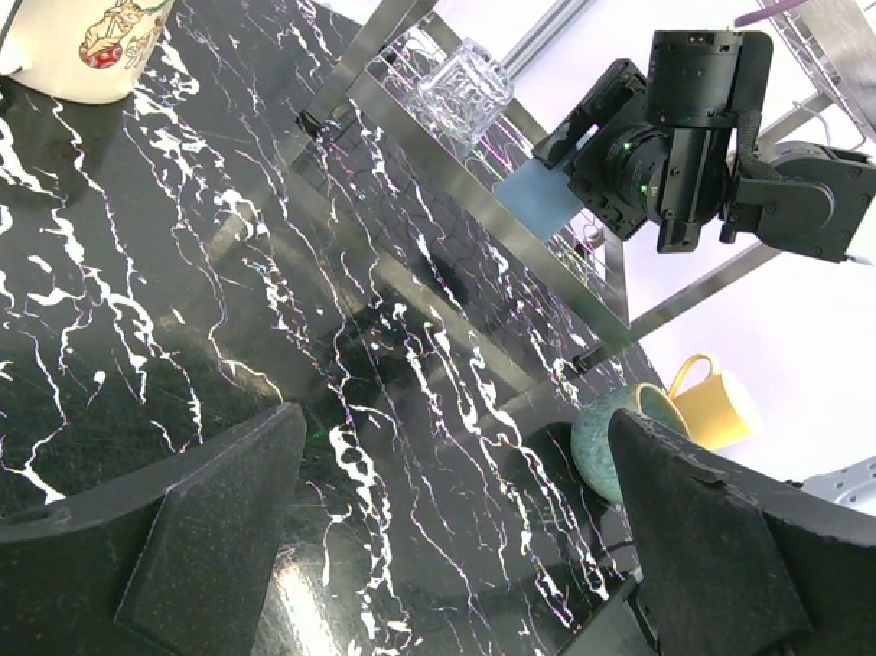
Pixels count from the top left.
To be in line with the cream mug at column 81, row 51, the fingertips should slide twenty-two centimetres left.
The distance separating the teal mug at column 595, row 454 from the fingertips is thirty-nine centimetres.
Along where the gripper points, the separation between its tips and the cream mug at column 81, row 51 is twenty-six centimetres.
